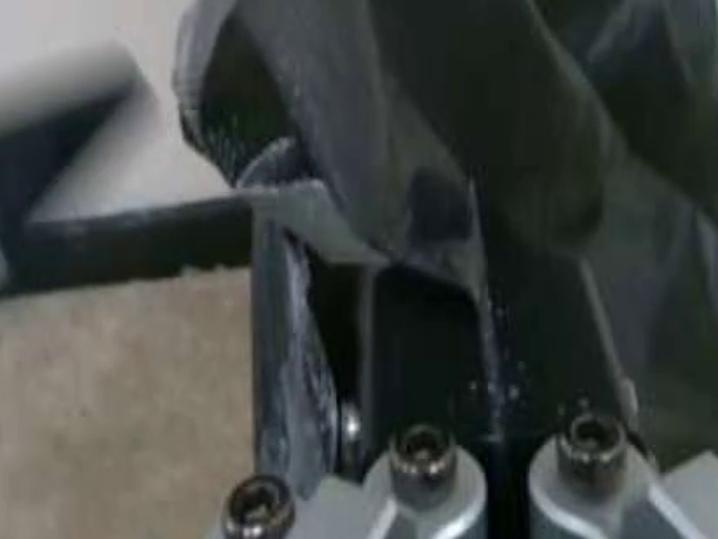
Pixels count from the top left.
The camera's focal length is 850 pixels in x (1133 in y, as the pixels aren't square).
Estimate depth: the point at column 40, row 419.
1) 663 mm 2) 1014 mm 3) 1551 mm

1) 663 mm

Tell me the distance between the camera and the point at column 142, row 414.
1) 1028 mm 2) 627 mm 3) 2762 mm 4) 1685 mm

2) 627 mm

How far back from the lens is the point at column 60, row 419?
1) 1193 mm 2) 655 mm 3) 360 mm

2) 655 mm

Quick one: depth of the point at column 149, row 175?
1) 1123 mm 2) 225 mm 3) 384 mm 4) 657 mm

4) 657 mm

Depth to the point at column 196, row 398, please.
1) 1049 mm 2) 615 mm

2) 615 mm

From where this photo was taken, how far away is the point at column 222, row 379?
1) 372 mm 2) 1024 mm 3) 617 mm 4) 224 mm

3) 617 mm

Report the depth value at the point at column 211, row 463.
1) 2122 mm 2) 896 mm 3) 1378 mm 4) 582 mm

4) 582 mm

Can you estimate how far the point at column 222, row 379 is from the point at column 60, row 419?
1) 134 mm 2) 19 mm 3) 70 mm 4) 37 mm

1) 134 mm

